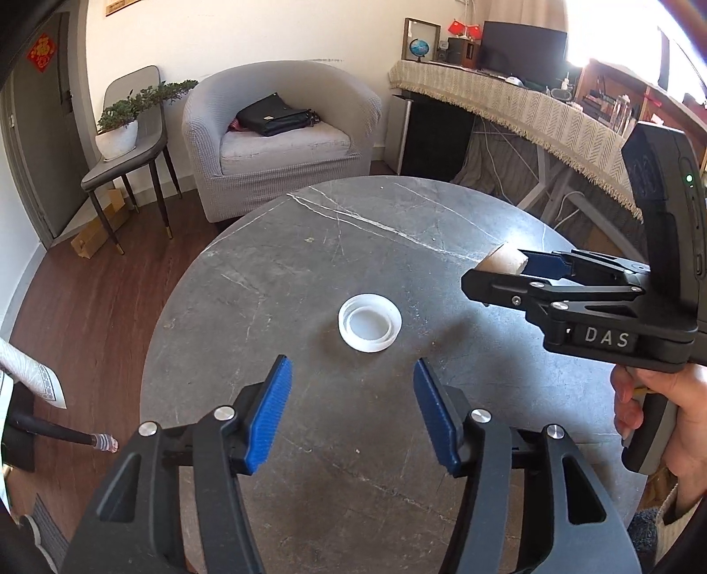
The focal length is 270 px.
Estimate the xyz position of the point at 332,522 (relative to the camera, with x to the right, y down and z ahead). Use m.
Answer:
(-0.009, 0.115, 0.100)

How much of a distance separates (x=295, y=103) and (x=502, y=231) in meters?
1.194

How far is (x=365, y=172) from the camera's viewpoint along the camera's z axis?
1027 millimetres

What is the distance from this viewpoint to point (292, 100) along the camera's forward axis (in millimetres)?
1024

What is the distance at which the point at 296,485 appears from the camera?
0.369 feet

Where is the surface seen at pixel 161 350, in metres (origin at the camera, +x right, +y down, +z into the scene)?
(-0.134, 0.041, 0.154)

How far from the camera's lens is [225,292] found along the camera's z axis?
7.55 inches

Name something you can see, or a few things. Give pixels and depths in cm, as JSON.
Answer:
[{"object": "round table", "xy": [266, 282], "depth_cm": 20.1}, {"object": "white lid", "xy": [370, 324], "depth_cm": 17.6}]

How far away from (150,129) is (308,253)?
1.338 metres

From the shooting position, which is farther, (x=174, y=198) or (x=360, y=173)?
(x=174, y=198)

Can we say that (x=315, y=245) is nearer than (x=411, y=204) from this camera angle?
Yes

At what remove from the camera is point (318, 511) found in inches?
4.09

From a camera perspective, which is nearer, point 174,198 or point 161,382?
point 161,382

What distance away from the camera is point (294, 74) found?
0.950 meters

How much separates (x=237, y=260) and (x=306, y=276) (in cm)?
6.3

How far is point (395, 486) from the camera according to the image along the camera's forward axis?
11.5 centimetres

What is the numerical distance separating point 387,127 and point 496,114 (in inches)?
31.43

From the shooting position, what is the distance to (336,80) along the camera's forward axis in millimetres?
861
